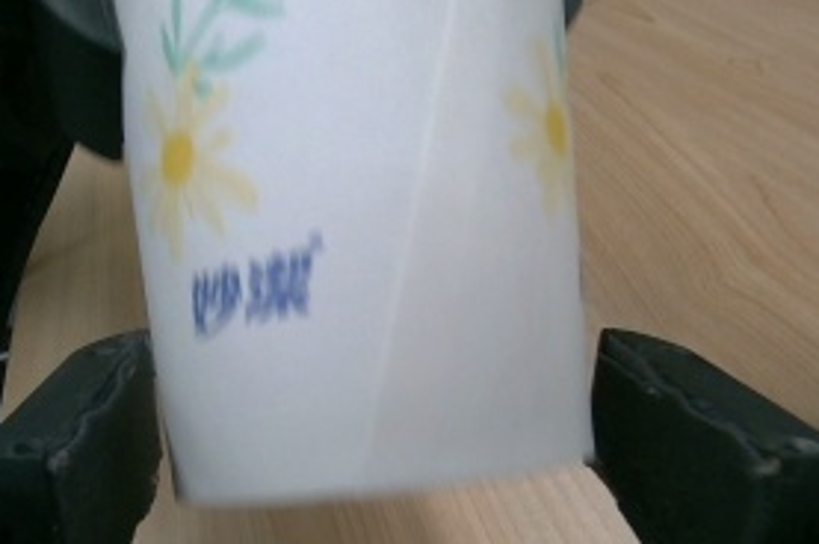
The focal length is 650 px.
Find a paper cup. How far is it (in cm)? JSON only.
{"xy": [350, 122], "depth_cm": 7.0}
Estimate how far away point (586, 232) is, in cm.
27.9
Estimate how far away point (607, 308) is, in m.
0.249
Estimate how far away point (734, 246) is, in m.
0.253
